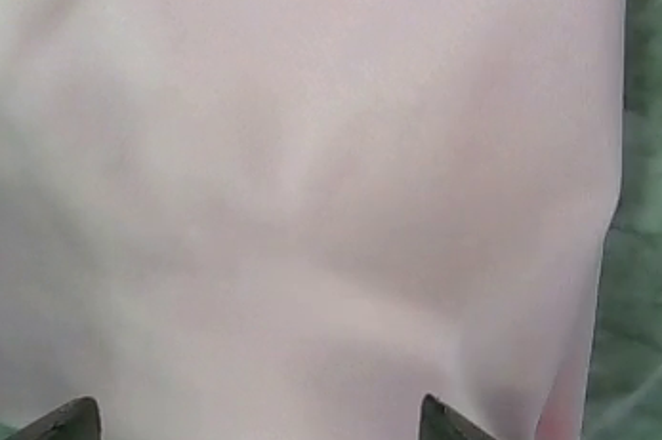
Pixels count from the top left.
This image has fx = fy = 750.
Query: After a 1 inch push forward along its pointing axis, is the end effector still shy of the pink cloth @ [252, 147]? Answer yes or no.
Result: Yes.
